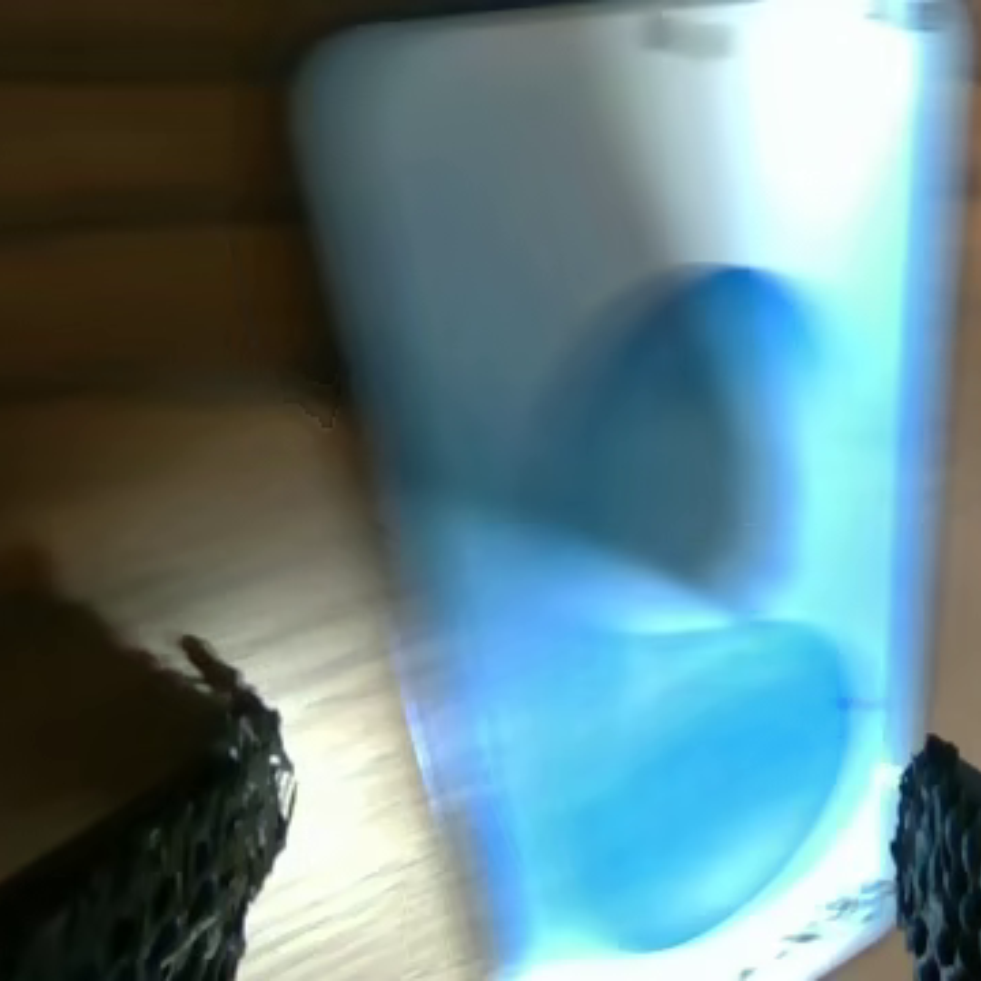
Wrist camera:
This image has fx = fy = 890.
Relative to the gripper's current aim, how far over and up or down is the phone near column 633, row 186? Tell me briefly.
0.7 cm to the right and 5.9 cm up, roughly.
Robot self-check: advance 2 cm in gripper direction; still short of the phone?
Yes
